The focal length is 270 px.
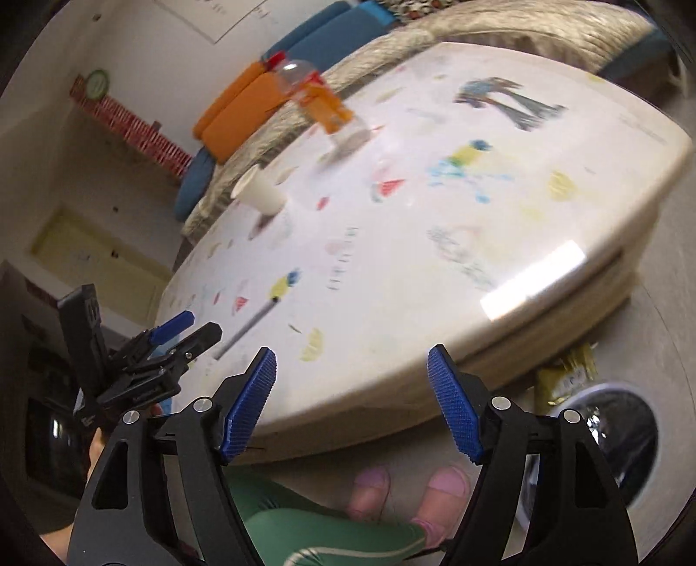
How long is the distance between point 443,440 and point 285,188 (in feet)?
2.180

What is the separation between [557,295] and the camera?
0.162 m

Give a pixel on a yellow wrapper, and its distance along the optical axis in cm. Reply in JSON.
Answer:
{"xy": [566, 377], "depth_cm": 38.6}

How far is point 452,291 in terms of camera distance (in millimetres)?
205

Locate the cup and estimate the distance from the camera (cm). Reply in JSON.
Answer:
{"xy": [261, 194], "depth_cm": 42.9}

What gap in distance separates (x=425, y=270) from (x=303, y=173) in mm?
380

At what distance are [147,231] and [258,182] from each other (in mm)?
3490

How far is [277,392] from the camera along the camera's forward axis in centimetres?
27.3

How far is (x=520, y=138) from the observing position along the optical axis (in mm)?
218

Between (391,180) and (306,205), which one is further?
(306,205)

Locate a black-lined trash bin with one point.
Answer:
(609, 440)

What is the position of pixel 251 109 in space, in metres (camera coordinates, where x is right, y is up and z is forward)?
(-0.689, 1.197, 1.458)

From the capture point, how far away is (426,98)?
14.37 inches

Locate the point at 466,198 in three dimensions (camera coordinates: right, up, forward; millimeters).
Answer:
(112, 83, 233)

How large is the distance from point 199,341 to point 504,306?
0.239 m

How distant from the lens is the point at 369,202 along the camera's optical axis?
322 mm

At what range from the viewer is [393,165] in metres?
0.329

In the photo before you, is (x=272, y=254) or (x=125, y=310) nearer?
(x=272, y=254)

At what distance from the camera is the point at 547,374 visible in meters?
0.405
